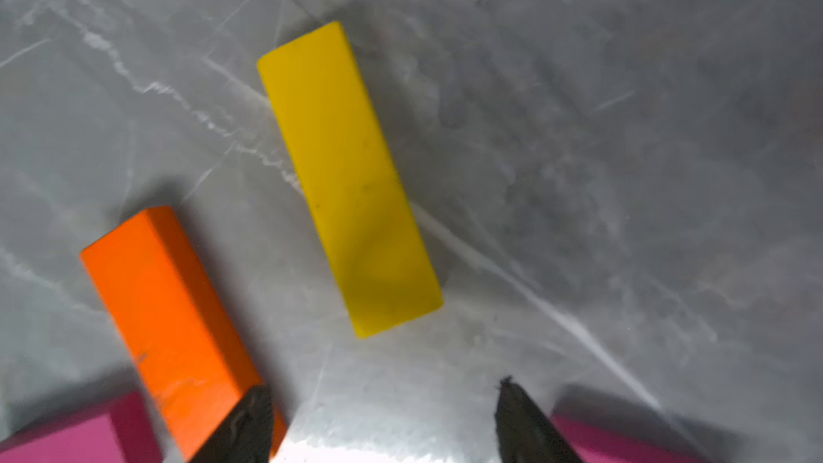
Q1. From the fingertips, how far forward (along the gripper axis) is the orange block located at (x=173, y=324) in inches?
A1. 1.3 inches

Q2. What's the depth to the yellow block located at (x=348, y=178) in inches?
A2. 4.8 inches

Q3. how far should the hand go to the side and up or down to be in front of the yellow block located at (x=348, y=178)
Give it in inches.
A3. left: 0.3 inches, then up: 1.5 inches

Q4. Is the tool tip left of the orange block located at (x=173, y=324)?
A4. no

